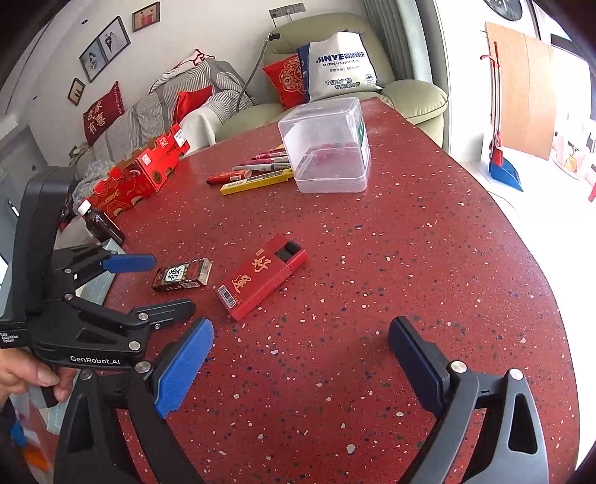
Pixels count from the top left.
- the red box at [274, 263] camera range: 0.158 m.
- the red box at [274, 263] length: 0.067 m.
